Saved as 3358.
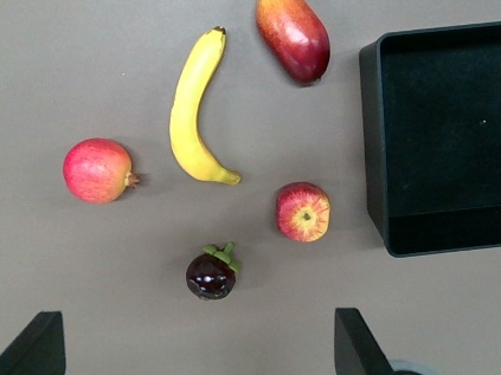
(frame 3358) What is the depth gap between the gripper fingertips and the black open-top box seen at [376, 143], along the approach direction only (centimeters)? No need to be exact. Around 34 centimetres
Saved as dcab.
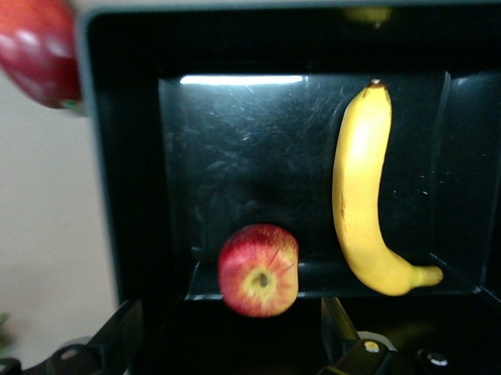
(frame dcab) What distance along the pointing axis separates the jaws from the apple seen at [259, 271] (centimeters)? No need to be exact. Around 6 centimetres
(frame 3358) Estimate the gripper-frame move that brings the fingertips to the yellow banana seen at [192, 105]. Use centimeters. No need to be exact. Left: 3 centimetres / up: 8 centimetres / forward: 38 centimetres
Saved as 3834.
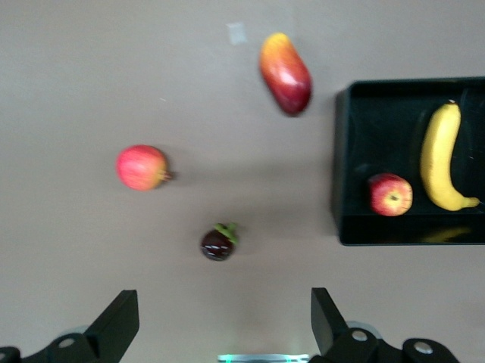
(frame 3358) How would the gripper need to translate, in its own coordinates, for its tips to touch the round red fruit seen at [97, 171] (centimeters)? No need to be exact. Left: 14 centimetres / up: 1 centimetre / forward: 35 centimetres
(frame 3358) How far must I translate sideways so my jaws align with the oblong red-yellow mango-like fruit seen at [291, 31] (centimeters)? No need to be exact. Right: 8 centimetres
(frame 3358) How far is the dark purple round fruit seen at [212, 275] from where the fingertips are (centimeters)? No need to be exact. Around 40 centimetres
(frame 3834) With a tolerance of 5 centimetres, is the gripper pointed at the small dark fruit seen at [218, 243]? No
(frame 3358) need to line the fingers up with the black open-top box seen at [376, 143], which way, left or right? Right
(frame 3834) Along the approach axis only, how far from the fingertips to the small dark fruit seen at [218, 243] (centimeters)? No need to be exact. Around 34 centimetres
